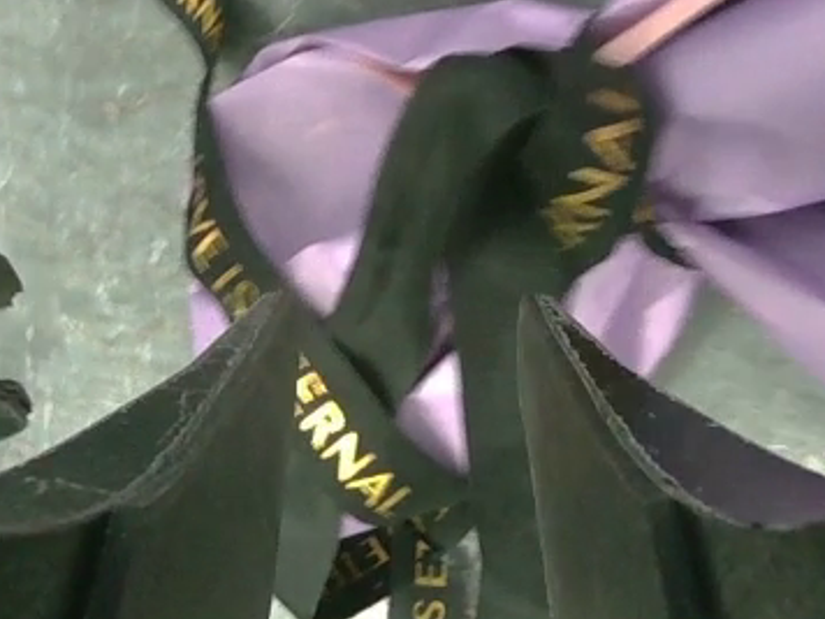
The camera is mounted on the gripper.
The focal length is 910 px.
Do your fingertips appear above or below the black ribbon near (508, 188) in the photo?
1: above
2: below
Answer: 2
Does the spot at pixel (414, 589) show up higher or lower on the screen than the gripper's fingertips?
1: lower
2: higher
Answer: 1
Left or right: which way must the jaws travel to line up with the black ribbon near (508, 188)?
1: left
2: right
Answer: 2
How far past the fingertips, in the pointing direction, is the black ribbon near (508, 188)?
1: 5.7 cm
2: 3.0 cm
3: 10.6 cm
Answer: 2
